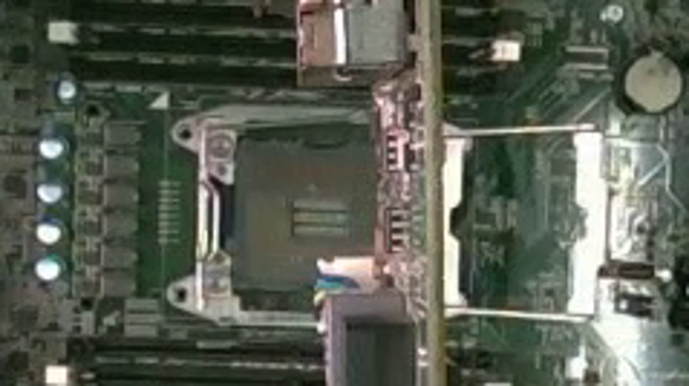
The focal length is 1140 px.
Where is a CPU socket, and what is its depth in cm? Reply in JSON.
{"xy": [283, 171], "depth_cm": 39.0}
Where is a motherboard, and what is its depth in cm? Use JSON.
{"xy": [116, 234], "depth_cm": 39.0}
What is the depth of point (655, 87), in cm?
38.7
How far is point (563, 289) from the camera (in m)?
0.39
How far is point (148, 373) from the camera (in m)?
0.39
